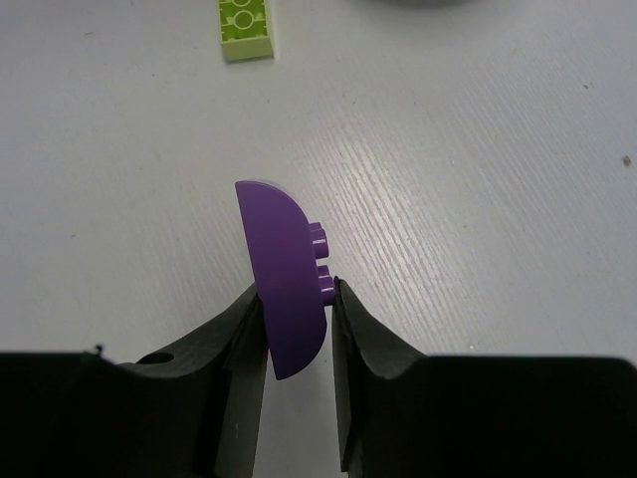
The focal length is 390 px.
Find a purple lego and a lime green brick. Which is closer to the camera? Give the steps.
Purple lego: pixel (286, 244), depth ≈ 11.6 cm
Lime green brick: pixel (246, 39), depth ≈ 24.4 cm
Compare the depths: 11.6 < 24.4
Answer: purple lego
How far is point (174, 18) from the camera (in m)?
0.271
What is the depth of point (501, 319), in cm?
24.2
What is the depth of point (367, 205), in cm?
25.3
